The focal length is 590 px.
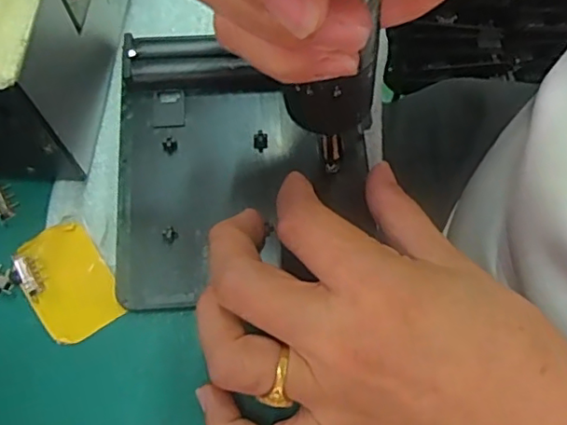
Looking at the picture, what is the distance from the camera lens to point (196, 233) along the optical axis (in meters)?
0.258

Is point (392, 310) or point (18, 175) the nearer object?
point (392, 310)

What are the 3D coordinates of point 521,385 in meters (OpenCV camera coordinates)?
(0.076, 0.055, 0.186)

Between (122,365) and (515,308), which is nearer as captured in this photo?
(515,308)

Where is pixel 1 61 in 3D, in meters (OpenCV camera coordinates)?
(-0.093, -0.050, 0.197)

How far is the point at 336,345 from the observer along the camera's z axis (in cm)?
19.5

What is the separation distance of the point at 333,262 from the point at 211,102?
12.1 cm

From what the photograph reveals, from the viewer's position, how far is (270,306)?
204 millimetres

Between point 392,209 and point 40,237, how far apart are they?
5.90 inches

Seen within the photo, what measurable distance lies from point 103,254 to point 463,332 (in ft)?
0.496

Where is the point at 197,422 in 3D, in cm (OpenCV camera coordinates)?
(-3.3, 8.2, 23.0)

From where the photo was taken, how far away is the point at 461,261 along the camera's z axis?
21.7 centimetres

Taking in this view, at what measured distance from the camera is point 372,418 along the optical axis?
7.95 inches

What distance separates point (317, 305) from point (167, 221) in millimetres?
89

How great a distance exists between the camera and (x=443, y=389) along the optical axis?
0.614ft

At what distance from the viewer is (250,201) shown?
264 millimetres

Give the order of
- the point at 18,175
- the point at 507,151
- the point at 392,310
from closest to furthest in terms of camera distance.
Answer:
1. the point at 392,310
2. the point at 18,175
3. the point at 507,151

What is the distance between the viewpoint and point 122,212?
0.259 metres

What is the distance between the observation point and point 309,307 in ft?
0.667

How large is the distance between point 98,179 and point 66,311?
0.059 m

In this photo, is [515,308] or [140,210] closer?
[515,308]

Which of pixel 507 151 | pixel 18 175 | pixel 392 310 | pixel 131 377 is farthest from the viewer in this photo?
pixel 507 151
